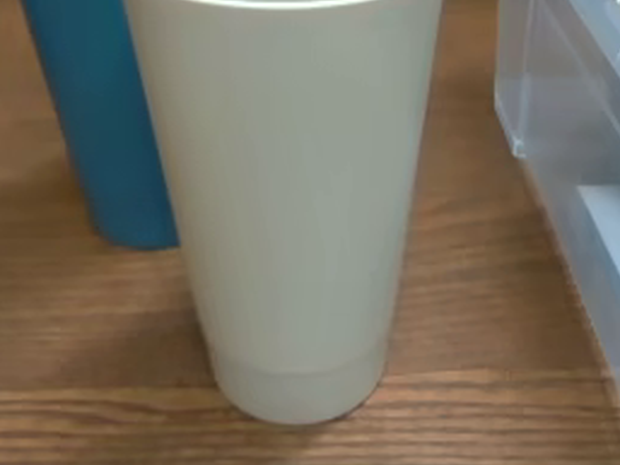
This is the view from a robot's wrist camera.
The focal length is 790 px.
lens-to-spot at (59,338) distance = 329 mm
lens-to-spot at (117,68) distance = 307 mm
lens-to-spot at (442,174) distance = 414 mm
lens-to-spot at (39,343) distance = 327 mm
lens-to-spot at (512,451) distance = 277 mm
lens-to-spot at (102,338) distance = 329 mm
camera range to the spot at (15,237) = 382 mm
